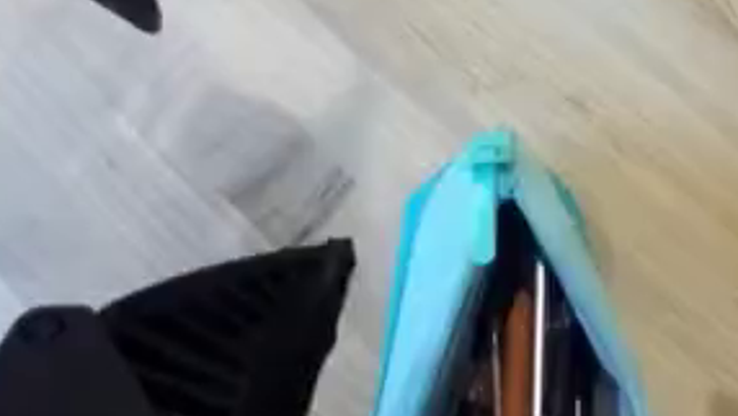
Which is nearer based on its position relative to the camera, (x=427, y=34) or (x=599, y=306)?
(x=599, y=306)

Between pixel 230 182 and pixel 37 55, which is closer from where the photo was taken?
pixel 230 182

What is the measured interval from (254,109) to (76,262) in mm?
101

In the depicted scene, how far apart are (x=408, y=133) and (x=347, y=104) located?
33 mm

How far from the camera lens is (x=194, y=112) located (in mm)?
464

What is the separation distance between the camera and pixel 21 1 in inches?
19.54

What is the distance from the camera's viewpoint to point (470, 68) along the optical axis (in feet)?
1.489

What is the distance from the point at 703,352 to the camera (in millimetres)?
393

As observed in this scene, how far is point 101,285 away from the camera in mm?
441

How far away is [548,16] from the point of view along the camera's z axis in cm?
45.9

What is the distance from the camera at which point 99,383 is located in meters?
0.140

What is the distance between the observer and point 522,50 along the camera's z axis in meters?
0.454

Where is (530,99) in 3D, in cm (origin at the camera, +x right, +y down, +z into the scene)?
(7.6, -5.2, 44.4)

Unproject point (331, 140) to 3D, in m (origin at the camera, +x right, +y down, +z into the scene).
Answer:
(-0.016, -0.031, 0.450)

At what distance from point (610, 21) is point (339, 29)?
0.133m

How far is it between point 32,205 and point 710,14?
1.080 ft

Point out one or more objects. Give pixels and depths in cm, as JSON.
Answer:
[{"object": "bag", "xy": [468, 324], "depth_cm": 33.2}]
